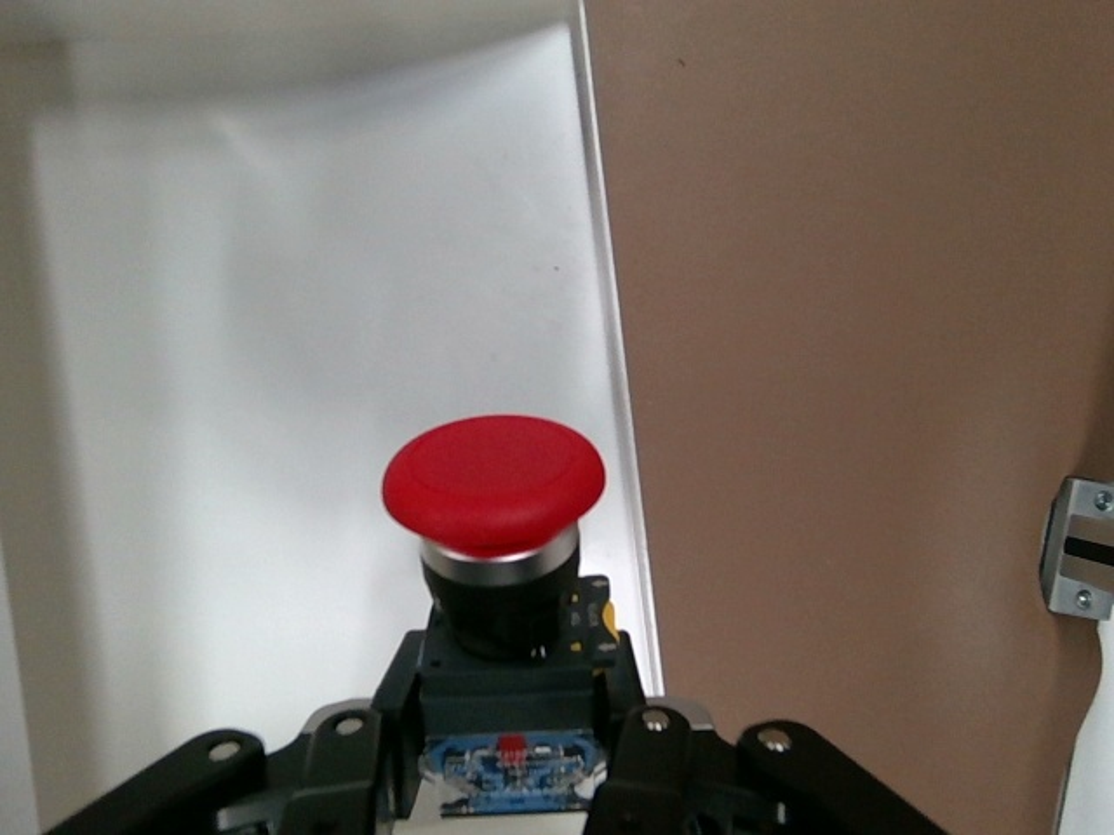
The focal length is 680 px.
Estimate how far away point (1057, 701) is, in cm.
40.1
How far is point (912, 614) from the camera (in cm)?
38.5
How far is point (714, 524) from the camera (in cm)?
36.9
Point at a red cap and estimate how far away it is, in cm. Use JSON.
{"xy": [489, 486], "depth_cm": 11.3}
